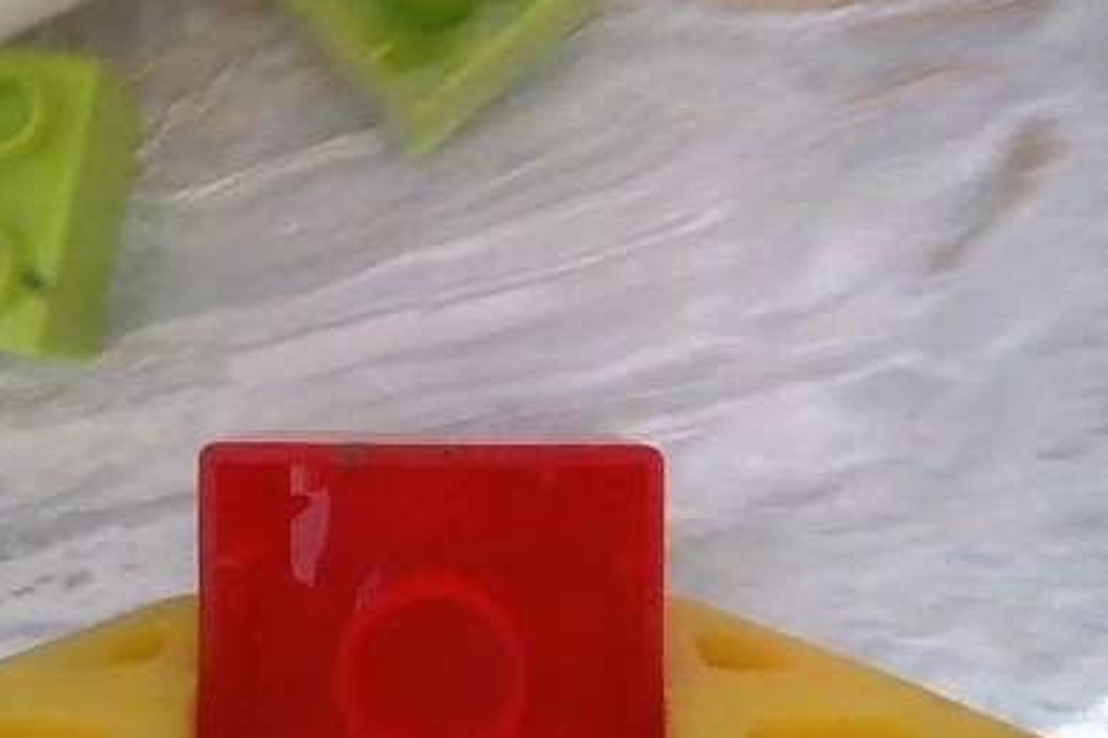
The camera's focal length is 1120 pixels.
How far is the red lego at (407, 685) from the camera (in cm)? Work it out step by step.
True size ~ 3.0 cm
Endpoints: (197, 685), (662, 685)
Size in pixels = 662 - 197 = 465 px
Distance = focal length * true size / size in pixels = 1120 * 3.0 / 465 = 7.2 cm
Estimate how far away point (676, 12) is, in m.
0.137
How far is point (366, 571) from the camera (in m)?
0.076
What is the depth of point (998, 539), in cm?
12.7
